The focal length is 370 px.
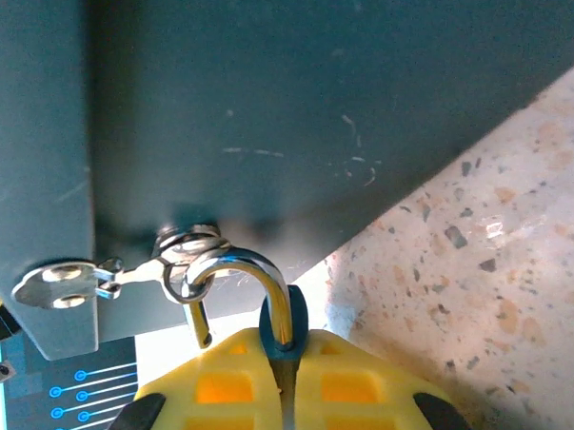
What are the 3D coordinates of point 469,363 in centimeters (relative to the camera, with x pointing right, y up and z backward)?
(3.3, -2.7, -6.8)

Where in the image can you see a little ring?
(179, 262)

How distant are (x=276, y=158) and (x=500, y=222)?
0.038 metres

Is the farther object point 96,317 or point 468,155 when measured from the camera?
point 96,317

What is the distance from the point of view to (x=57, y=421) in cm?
62.9

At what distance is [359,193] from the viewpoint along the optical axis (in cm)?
7.2

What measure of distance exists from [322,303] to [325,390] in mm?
39

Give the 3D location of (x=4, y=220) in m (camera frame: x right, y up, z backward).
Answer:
(-0.037, -0.001, -0.048)

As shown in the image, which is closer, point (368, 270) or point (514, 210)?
point (514, 210)

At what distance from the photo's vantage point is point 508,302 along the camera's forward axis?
0.199 ft

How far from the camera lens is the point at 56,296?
0.068m

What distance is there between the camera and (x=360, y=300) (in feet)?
0.310

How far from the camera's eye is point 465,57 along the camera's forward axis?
0.150 feet

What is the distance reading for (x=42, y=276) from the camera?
0.199 feet

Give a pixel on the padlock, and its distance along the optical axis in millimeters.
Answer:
[284, 310], 76 millimeters

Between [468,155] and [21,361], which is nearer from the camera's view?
[468,155]

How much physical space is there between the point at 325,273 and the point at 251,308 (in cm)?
3.5

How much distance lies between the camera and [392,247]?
0.083 meters
